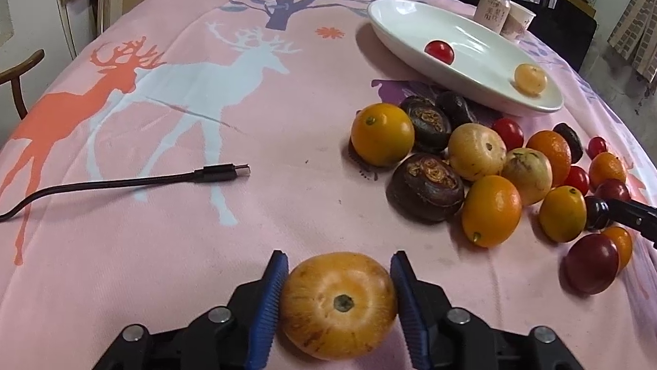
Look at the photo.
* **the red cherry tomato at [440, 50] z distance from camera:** 25.5 cm.
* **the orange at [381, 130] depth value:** 15.8 cm.
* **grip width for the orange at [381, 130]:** 3.7 cm.
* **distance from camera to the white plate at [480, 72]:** 30.7 cm.
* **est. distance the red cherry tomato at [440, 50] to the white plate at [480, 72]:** 8.8 cm.
